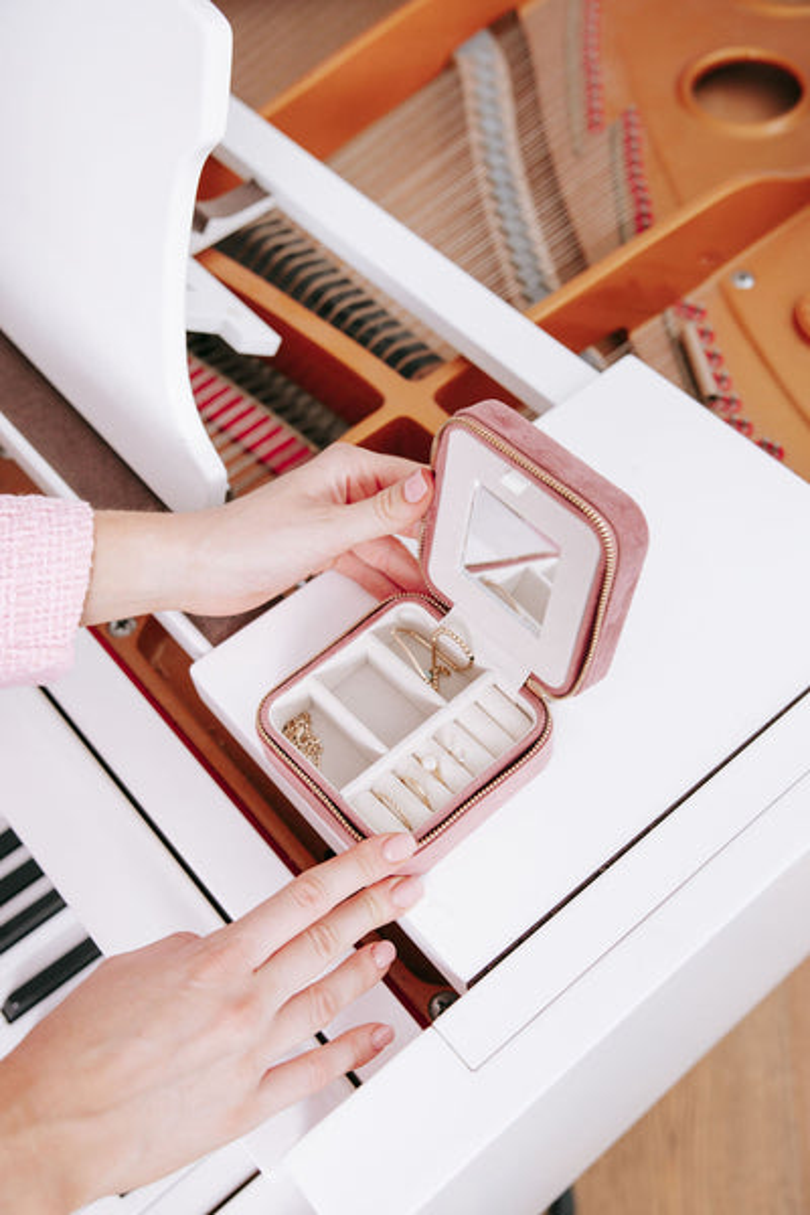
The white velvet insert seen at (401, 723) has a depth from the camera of 56.7 cm.
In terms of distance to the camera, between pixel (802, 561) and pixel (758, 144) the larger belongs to pixel (758, 144).
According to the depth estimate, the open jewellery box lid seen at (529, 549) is 51.7 cm from the camera.
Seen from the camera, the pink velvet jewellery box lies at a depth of 55.9 cm.
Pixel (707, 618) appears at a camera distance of 57.2 cm.
